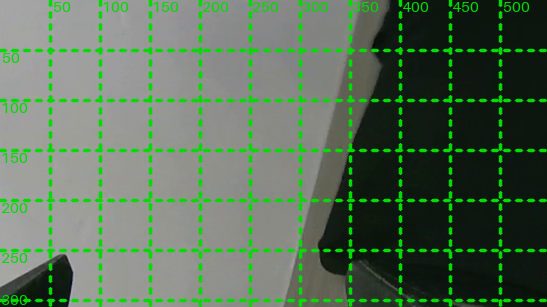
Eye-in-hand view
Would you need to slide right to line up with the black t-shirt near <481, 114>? Yes
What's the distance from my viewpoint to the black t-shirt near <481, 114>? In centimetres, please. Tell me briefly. 27.0 cm.
